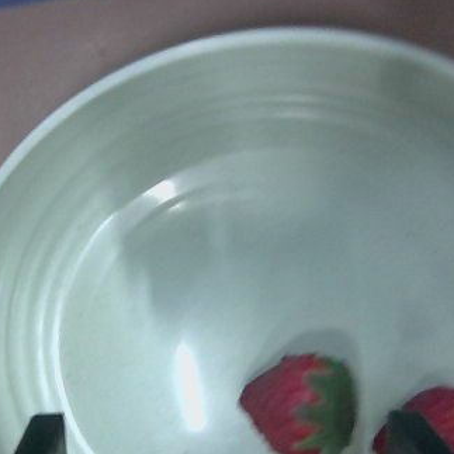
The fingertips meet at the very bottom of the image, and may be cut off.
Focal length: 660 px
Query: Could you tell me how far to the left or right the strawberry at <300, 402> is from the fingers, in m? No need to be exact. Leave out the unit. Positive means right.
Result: 0.02
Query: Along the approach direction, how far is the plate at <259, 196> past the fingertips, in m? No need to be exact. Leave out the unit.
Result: 0.04
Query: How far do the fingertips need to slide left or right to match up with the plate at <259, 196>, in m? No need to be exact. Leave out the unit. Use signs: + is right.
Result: 0.01
